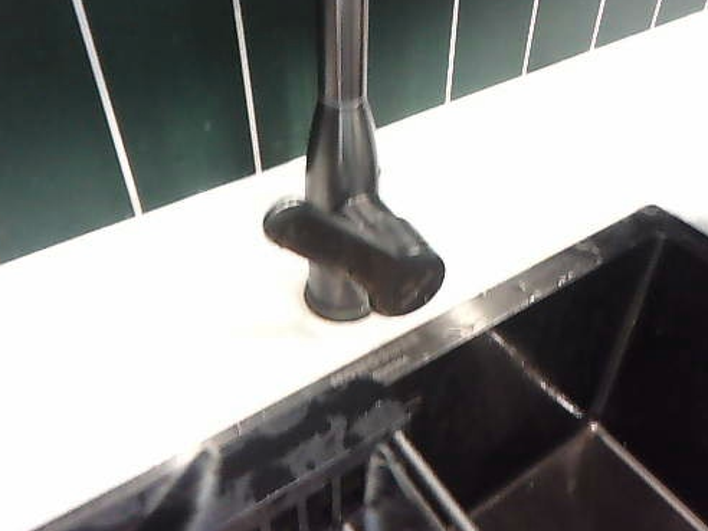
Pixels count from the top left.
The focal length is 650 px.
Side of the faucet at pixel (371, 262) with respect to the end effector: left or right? right
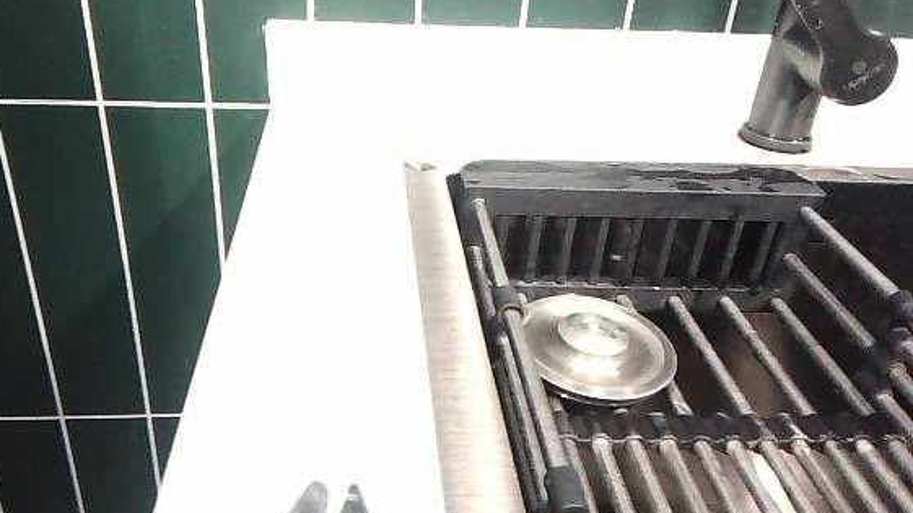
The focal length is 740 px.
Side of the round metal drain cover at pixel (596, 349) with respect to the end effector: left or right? right
